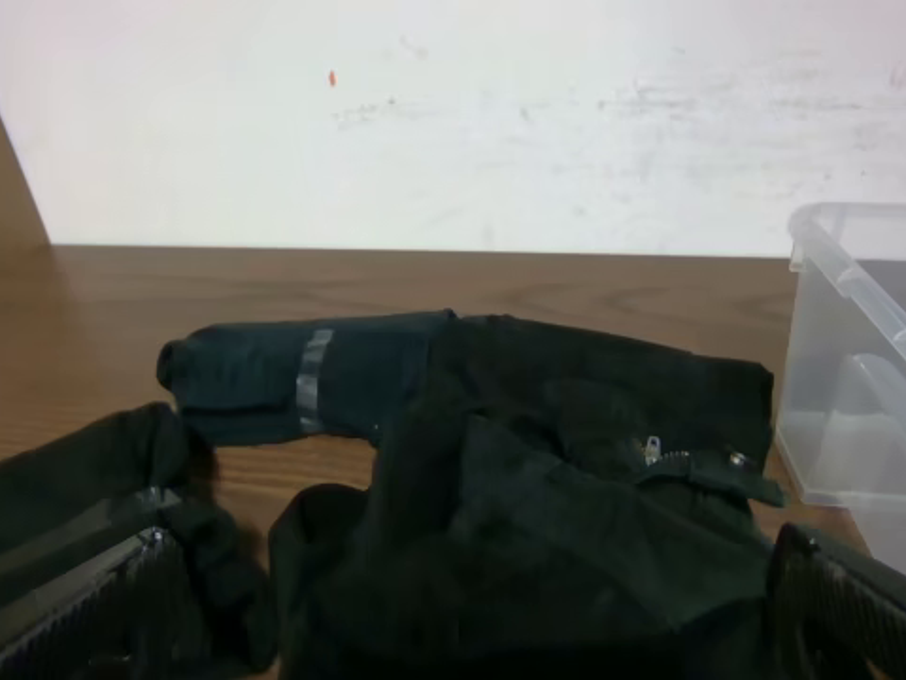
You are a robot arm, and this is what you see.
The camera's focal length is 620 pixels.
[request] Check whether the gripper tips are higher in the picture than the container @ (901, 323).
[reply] No.
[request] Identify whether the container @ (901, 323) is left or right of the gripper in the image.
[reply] Right.
